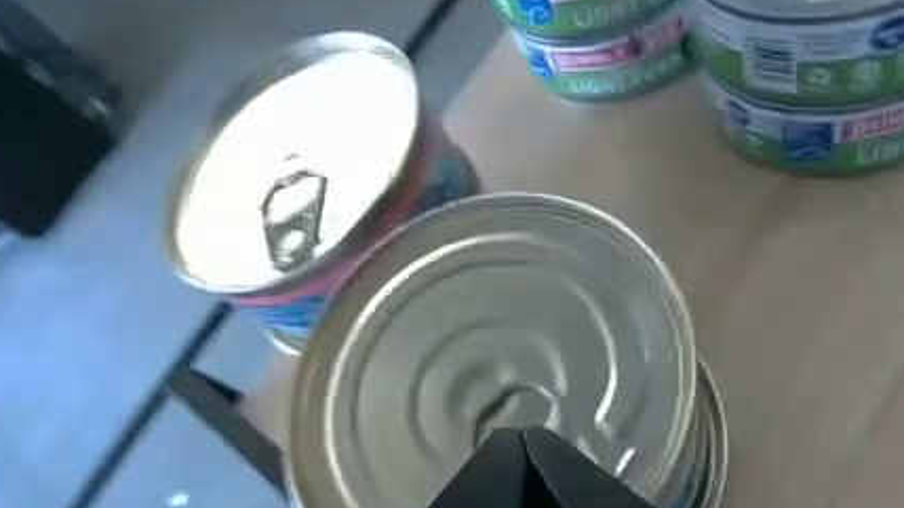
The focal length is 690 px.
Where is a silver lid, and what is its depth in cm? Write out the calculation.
Pixel: (298, 167)
Edge pixels: (194, 281), (393, 46)
Span in pixels = sqrt((393 - 194)**2 + (281 - 46)**2) = 308 px
Real span ~ 8.3 cm
Depth = focal length * real span / span in pixels = 690 * 8.3 / 308 = 18.6 cm
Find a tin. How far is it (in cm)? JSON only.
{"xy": [822, 32], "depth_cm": 15.8}
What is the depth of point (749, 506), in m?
0.179
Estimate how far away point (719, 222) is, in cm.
21.7
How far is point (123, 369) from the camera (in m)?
1.933
